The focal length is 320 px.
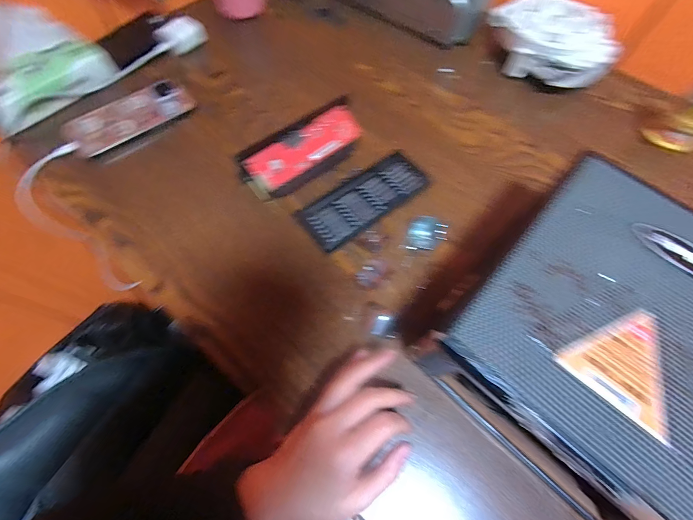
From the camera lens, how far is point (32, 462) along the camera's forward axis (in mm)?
398

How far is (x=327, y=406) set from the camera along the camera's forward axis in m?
0.239

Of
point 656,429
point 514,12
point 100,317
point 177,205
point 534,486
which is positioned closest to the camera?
point 656,429

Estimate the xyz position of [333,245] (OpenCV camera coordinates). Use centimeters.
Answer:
(-1.4, -1.5, 33.4)

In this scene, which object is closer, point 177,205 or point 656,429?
point 656,429

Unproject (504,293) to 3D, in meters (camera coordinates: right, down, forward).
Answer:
(0.114, 0.024, 0.229)

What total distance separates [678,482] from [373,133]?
393 millimetres

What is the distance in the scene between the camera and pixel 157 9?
47.1 cm

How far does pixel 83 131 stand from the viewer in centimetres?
38.5

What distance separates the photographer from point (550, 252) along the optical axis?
24.3 cm

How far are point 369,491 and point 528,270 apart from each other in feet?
0.642

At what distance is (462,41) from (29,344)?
1072 millimetres

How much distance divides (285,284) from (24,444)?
1.331 ft

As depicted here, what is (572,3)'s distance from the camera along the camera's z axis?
438 mm

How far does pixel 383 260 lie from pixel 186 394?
409 millimetres

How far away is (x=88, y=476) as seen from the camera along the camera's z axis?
1.385 ft

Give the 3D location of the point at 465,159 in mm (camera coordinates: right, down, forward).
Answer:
(148, -126, 396)

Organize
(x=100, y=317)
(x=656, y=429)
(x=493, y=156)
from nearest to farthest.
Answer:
1. (x=656, y=429)
2. (x=493, y=156)
3. (x=100, y=317)

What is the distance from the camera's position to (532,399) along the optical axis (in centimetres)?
20.1

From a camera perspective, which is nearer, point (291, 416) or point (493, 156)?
point (291, 416)

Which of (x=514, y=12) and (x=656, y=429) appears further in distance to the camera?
(x=514, y=12)

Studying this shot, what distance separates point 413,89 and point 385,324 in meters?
0.341

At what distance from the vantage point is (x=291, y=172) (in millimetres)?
345
